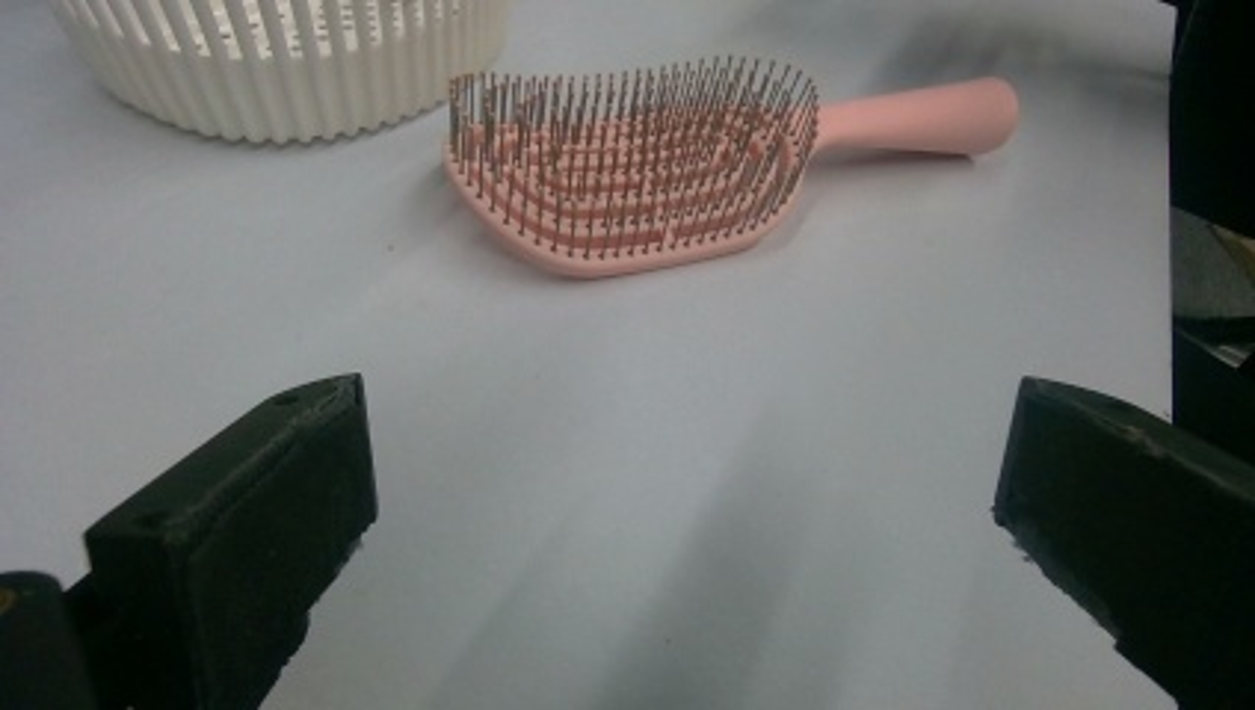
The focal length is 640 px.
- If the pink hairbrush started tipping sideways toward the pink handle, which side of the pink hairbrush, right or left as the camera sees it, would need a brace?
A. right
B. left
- A
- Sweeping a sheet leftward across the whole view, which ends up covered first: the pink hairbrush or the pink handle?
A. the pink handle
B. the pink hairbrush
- A
